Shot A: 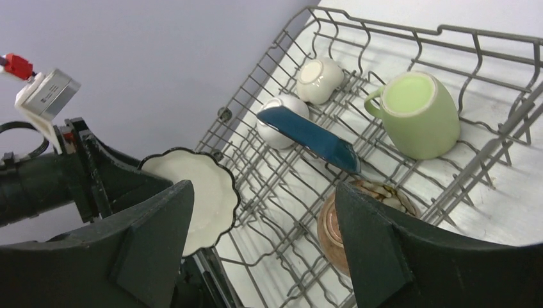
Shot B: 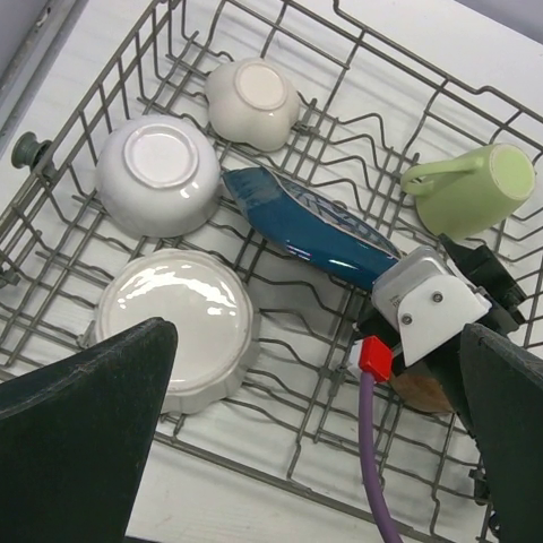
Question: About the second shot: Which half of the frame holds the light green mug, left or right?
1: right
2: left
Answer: 1

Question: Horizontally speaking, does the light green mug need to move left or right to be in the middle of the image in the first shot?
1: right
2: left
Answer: 2

